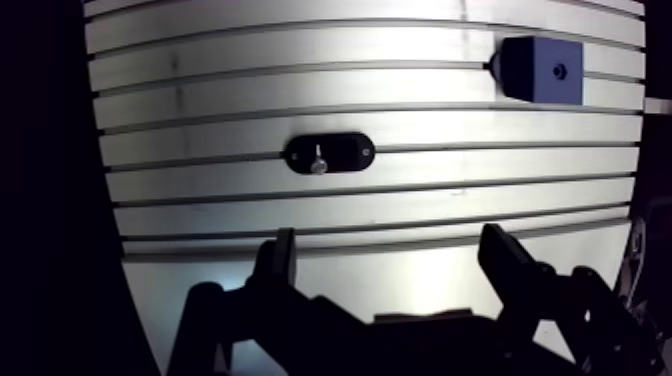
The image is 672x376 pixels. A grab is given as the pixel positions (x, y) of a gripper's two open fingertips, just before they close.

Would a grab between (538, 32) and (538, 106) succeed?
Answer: Yes

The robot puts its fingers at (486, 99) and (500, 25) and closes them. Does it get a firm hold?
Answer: No

